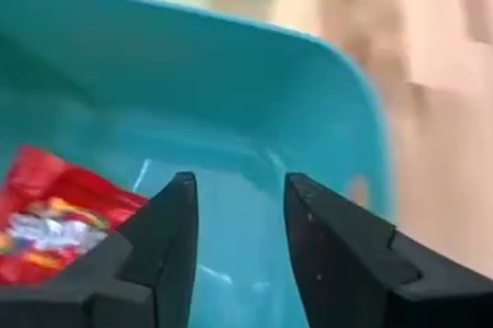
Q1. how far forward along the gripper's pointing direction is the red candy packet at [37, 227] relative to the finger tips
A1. 7.3 cm.

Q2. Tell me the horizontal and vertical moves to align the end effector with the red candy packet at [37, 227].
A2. Move 8.3 cm left and 6.0 cm down.

